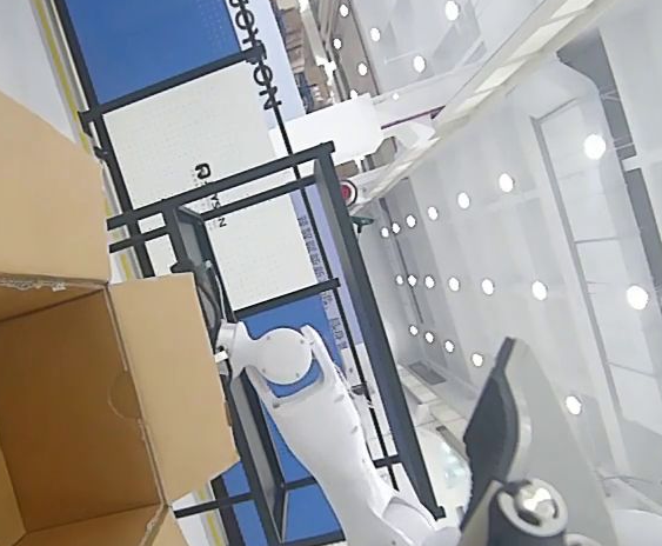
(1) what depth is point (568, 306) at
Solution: 5.97m
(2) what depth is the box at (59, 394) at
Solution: 0.51m
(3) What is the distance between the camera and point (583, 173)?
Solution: 5.56m
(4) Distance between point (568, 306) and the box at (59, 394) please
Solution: 6.04m
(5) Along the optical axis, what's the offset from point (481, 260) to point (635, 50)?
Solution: -1.81m
